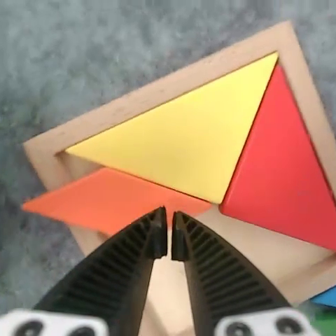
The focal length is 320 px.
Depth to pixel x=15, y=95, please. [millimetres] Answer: 138
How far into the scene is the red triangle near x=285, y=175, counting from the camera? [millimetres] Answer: 140
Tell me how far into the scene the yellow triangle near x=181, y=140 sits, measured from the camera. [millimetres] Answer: 135
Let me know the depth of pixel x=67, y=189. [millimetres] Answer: 135
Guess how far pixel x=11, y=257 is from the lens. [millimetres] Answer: 146
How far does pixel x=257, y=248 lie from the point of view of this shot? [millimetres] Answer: 152
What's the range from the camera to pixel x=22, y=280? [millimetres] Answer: 148
